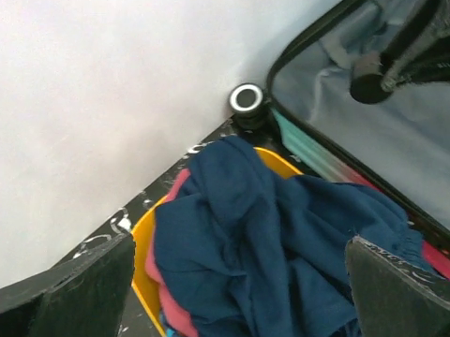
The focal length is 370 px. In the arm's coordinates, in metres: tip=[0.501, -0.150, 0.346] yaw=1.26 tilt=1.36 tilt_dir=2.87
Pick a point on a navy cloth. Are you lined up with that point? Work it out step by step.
Navy cloth: pixel (251, 241)
Spot straight below the gripper: (268, 310)
Offset right in the picture: about -0.012 m
Offset up in the picture: about 0.054 m
Picture right, in the arm's axes = (cos(yaw), sin(yaw)) = (cos(1.26), sin(1.26)) = (0.306, 0.952)
Picture up, in the arm's axes = (-sin(yaw), cos(yaw)) = (-0.952, 0.306)
Move = offset right * picture right + offset up * picture up = -0.012 * (0.306, 0.952) + 0.054 * (-0.952, 0.306) = (-0.055, 0.005) m
Goal = tip + move = (0.501, -0.150) + (-0.055, 0.005) = (0.446, -0.145) m
Distance to move = sqrt((-0.055)^2 + 0.005^2) = 0.055 m
Lined up (within 0.02 m)? 0.055 >= 0.02, so no
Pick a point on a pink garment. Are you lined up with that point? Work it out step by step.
Pink garment: pixel (178, 317)
Spot straight below the gripper: (268, 310)
Offset right in the picture: about -0.085 m
Offset up in the picture: about 0.005 m
Picture right, in the arm's axes = (cos(yaw), sin(yaw)) = (cos(1.26), sin(1.26)) = (0.306, 0.952)
Picture up, in the arm's axes = (-sin(yaw), cos(yaw)) = (-0.952, 0.306)
Move = offset right * picture right + offset up * picture up = -0.085 * (0.306, 0.952) + 0.005 * (-0.952, 0.306) = (-0.031, -0.079) m
Goal = tip + move = (0.501, -0.150) + (-0.031, -0.079) = (0.470, -0.229) m
Distance to move = sqrt((-0.031)^2 + (-0.079)^2) = 0.085 m
Lined up (within 0.02 m)? 0.085 >= 0.02, so no
